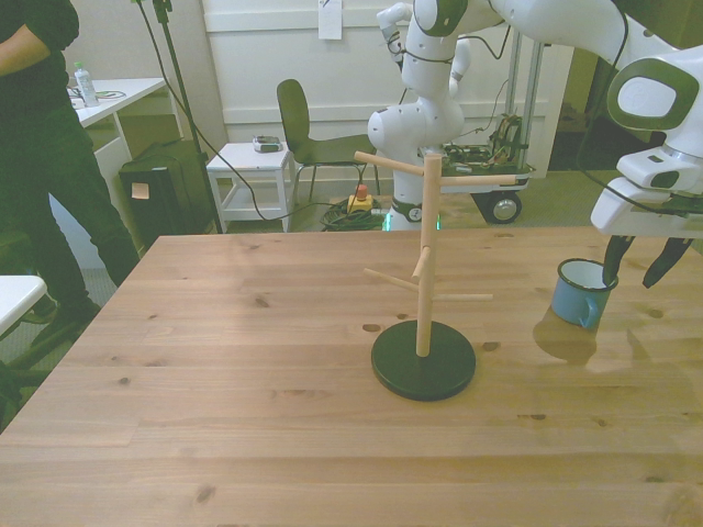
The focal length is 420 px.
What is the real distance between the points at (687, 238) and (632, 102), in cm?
22.3
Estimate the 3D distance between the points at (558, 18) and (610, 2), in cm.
8.3
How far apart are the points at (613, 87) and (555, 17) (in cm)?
15.2
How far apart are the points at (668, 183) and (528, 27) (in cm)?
31.9
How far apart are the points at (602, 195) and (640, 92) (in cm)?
13.7
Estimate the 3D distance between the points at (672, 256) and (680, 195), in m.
0.118
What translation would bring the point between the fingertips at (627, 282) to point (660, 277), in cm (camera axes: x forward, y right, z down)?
-1.7, 4.0, -0.9
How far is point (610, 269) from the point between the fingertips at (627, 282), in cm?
6.0
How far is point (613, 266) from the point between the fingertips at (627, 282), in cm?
6.2
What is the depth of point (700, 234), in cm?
61.1
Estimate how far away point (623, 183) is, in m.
0.575
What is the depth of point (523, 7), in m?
0.646
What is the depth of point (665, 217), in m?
0.592
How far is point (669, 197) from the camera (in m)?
0.572
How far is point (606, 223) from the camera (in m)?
0.591
